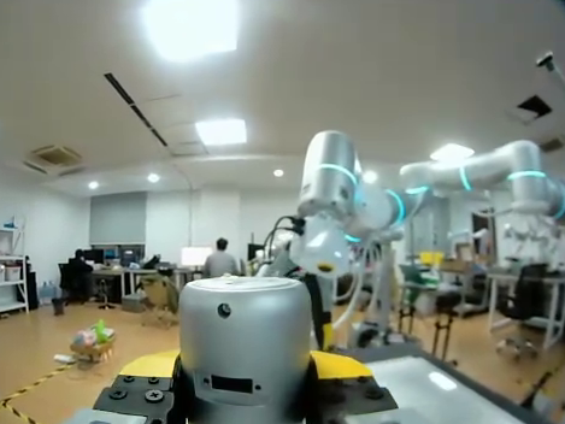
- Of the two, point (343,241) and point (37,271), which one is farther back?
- It's point (37,271).
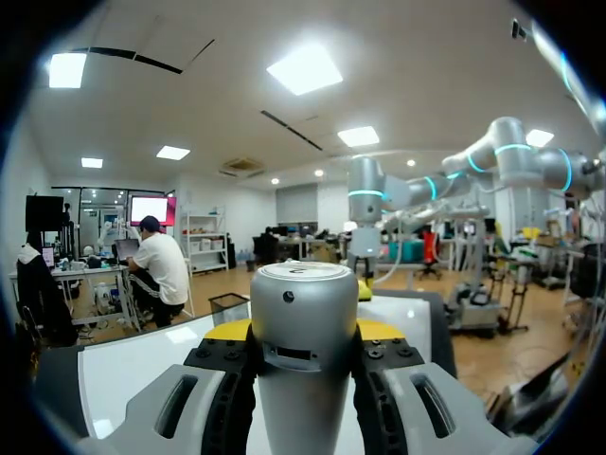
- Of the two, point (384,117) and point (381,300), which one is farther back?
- It's point (384,117).
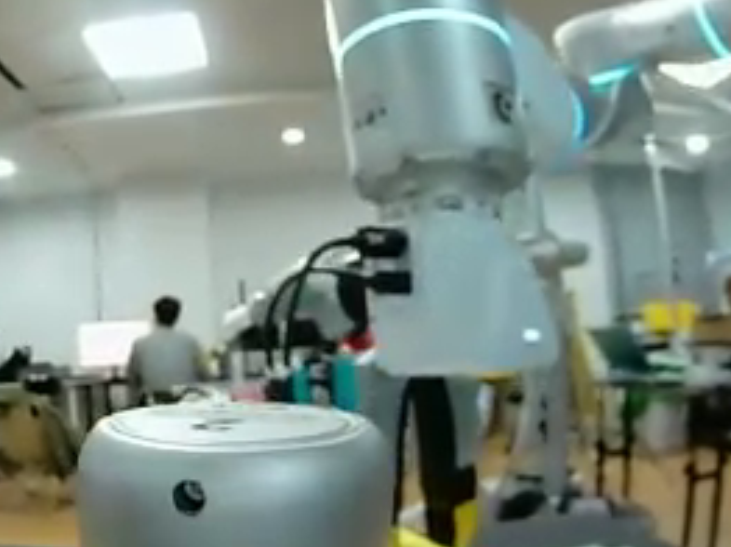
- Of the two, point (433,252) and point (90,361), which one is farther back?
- It's point (90,361).
